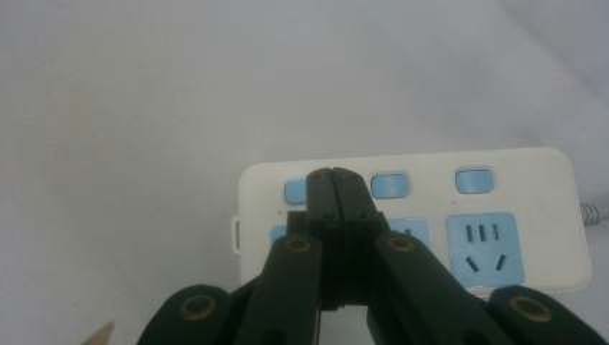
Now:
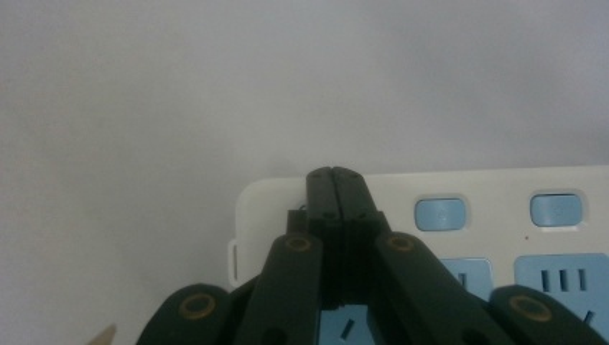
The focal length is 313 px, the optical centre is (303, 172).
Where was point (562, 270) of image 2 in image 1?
[480, 225]
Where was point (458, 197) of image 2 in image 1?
[402, 173]
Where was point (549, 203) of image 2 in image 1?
[469, 176]
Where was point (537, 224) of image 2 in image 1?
[461, 192]
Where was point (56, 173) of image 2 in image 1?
[97, 168]
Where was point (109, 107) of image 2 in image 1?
[141, 117]
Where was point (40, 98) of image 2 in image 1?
[88, 111]
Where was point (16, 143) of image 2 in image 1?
[68, 145]
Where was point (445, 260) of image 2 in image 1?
[395, 220]
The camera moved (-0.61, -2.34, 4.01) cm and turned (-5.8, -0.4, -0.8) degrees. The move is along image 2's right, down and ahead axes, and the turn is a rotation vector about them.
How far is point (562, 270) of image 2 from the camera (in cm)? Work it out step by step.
In image 1: (480, 225)
Lens distortion: small
Corrected for the turn = (480, 225) rotated by (5.8, 0.4, 0.8) degrees = (480, 195)
Parallax in x = 480 - 562 = -82 px
Pixels from centre = 480 - 303 = 177 px
Depth = (focal length · move right - pixels from centre · move ahead) / parallax = (313 · (-0.61) - 177 · 4.01) / (-82) = (-190.93 - 709.77) / (-82) = -900.7 / (-82) = 11.0 cm
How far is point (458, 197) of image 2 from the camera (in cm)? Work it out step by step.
In image 1: (402, 173)
Lens distortion: small
Corrected for the turn = (402, 173) rotated by (5.8, 0.4, 0.8) degrees = (405, 143)
Parallax in y = 143 - 197 = -54 px
Pixels from centre = 143 - 172 = -29 px
Depth = (focal length · move down - pixels from centre · move ahead) / parallax = (313 · (-2.34) - (-29) · 4.01) / (-54) = (-732.42 - (-116.29)) / (-54) = -616.13 / (-54) = 11.4 cm
